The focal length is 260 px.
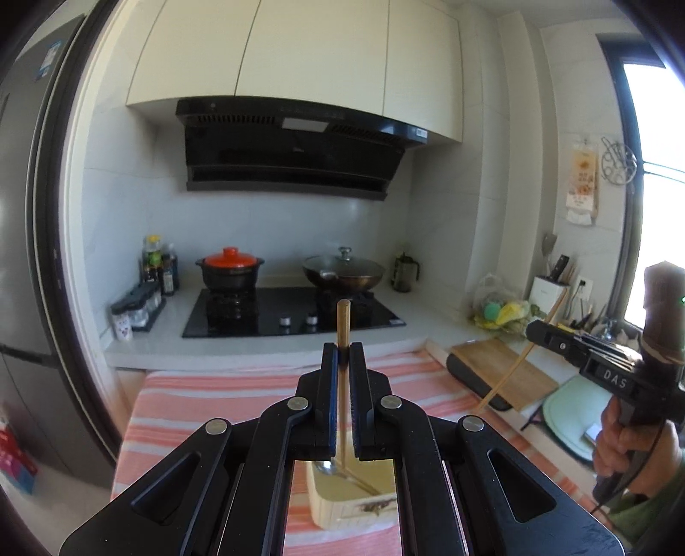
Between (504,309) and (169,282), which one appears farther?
(169,282)

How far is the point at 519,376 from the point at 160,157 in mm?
1539

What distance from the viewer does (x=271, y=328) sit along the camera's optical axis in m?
0.795

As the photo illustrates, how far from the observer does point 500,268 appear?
973 millimetres

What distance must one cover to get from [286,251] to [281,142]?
49.6 centimetres

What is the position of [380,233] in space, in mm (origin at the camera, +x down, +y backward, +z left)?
(-251, -1307, -204)

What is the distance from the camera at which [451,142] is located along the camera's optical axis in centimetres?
92.4

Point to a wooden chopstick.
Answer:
(343, 325)

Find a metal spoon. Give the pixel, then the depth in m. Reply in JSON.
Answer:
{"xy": [328, 467], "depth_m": 0.328}

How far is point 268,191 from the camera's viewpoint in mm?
1062

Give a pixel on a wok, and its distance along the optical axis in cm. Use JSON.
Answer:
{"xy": [343, 272], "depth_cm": 89.9}

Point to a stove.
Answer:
[291, 312]

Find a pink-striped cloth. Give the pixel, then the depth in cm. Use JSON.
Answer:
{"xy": [193, 398], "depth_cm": 51.2}

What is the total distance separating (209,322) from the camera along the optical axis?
2.529 feet

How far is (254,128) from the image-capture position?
2.603 ft

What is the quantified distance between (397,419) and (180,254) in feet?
3.942

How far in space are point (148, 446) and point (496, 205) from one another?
4.314 ft

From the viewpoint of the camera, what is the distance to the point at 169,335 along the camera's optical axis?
663 millimetres

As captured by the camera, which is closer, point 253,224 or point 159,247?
point 159,247

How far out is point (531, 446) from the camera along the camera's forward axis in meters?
0.411

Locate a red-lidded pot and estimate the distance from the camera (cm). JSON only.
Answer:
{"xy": [230, 270], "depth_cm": 79.6}

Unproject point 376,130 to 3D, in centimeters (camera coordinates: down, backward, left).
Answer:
(-52.9, -80.4, -12.4)

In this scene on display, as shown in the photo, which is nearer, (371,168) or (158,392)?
(158,392)
